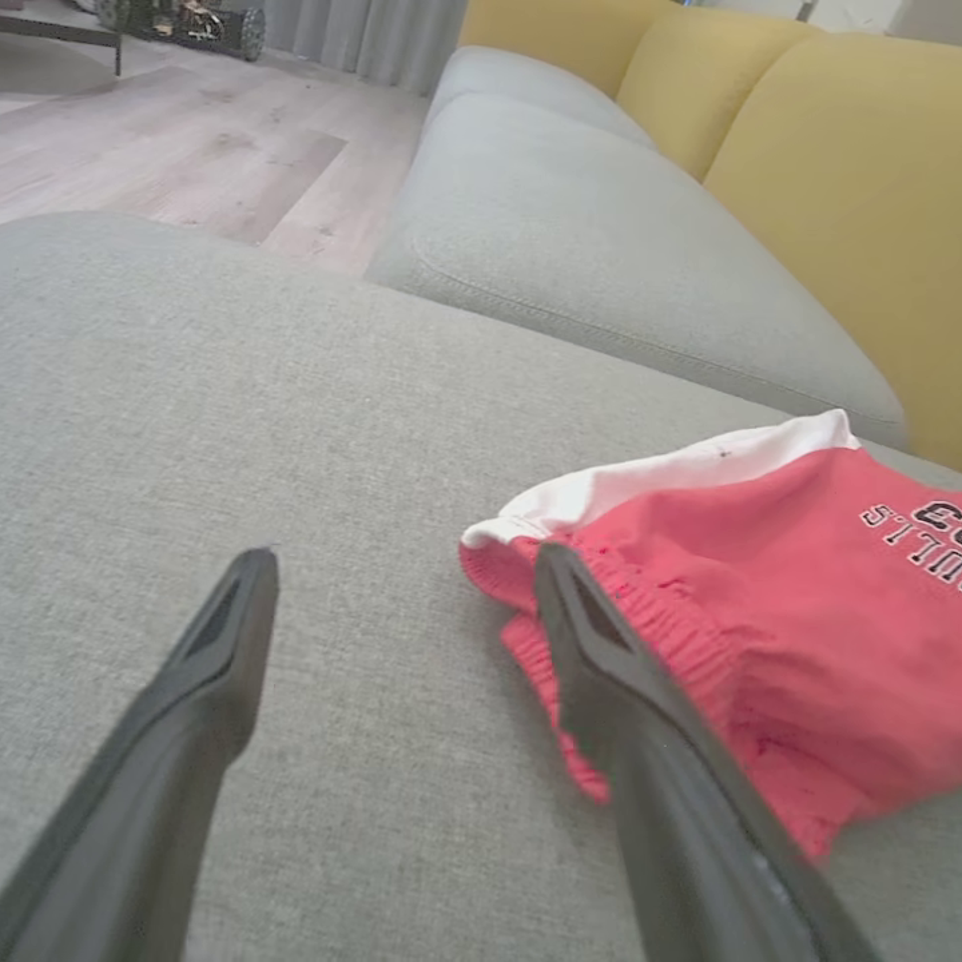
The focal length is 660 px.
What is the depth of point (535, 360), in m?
0.388
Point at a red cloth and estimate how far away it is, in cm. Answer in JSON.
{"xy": [862, 556], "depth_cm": 27.0}
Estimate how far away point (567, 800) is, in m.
0.180
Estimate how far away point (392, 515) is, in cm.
24.3
